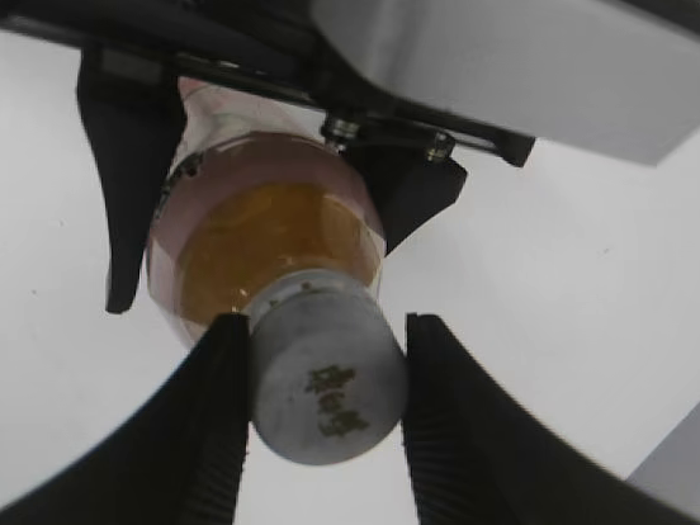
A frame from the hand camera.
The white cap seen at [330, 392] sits 109mm from the camera.
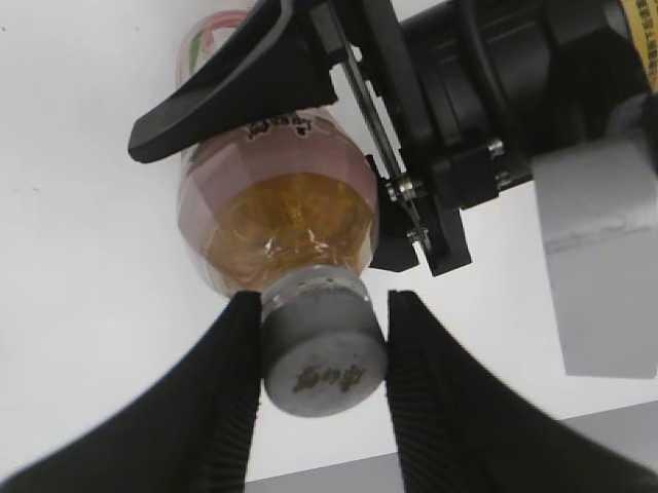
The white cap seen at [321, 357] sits 110mm from the camera.
